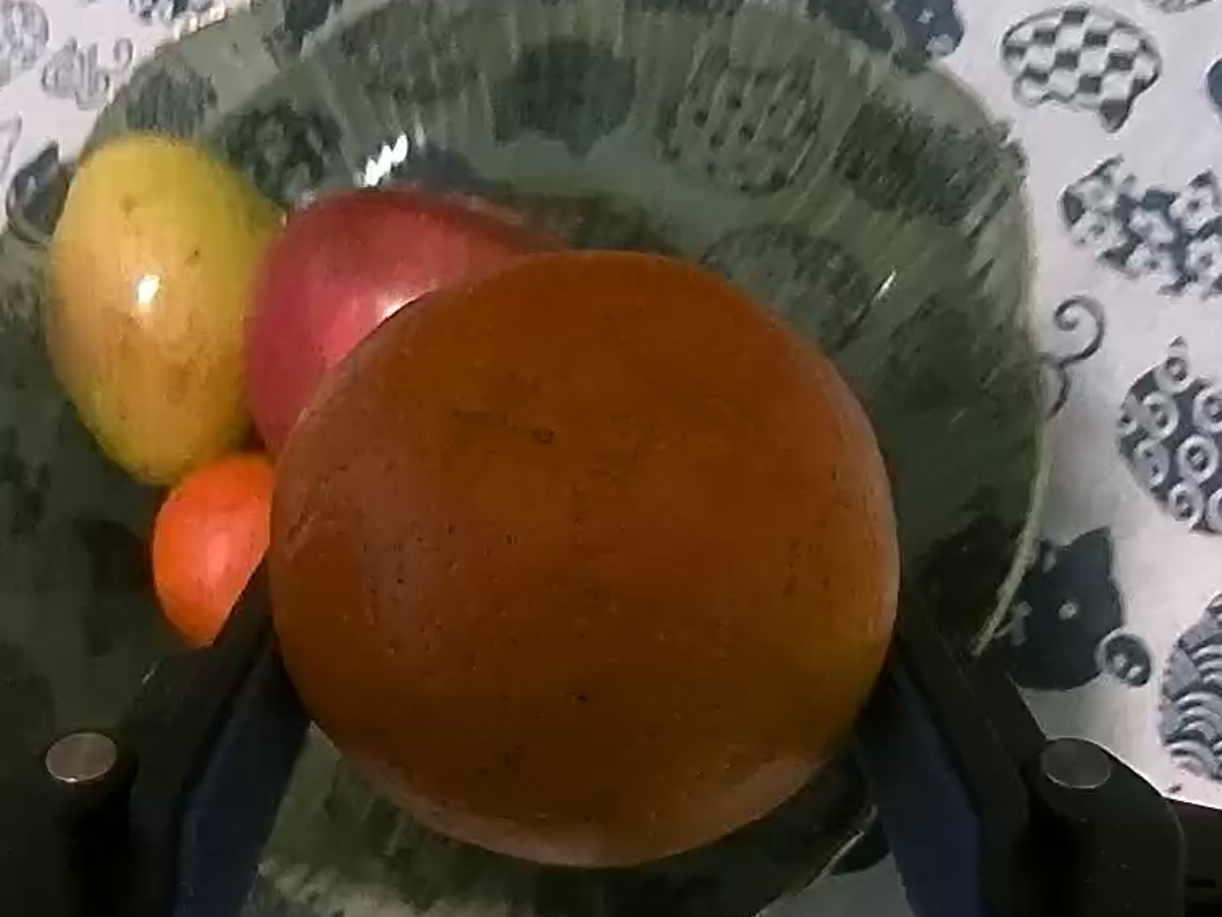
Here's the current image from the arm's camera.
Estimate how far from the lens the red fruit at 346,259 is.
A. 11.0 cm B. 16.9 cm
B.
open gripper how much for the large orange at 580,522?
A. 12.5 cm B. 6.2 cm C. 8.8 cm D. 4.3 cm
B.
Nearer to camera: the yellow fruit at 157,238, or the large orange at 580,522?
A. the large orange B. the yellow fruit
A.
